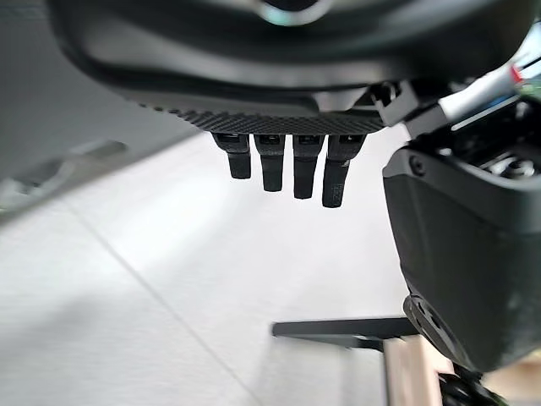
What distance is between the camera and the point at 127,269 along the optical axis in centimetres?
47.1

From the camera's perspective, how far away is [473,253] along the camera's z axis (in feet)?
0.193

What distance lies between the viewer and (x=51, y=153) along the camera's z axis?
30.9 centimetres

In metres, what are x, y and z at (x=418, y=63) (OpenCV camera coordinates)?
(0.027, -0.030, 0.051)

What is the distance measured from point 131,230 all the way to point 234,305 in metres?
0.264

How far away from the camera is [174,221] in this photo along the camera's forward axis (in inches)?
21.98

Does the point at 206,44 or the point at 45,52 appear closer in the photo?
the point at 206,44

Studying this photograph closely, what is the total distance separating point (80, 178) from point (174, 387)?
0.387 metres

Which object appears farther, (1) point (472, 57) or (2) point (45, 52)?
(2) point (45, 52)

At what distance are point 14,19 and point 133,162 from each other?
35.2 centimetres

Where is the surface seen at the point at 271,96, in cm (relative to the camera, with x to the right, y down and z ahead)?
(-0.3, -2.7, 6.1)

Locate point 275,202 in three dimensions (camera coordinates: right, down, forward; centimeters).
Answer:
(-2.4, -2.8, 76.9)

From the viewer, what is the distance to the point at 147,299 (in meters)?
0.473

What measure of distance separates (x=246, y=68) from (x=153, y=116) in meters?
0.427

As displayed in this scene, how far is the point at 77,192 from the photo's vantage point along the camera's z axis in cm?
44.3

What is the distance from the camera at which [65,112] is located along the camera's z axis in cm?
27.3

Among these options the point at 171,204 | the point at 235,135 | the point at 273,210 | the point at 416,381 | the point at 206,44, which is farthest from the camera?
the point at 273,210

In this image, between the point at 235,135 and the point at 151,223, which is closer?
the point at 235,135

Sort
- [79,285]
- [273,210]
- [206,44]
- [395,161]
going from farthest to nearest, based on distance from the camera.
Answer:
[273,210] > [79,285] > [395,161] > [206,44]

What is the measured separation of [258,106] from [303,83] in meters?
0.013

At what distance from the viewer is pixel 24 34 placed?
18.2 centimetres

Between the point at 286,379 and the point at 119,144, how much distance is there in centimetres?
58.1

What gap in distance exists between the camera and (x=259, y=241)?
67.9 centimetres
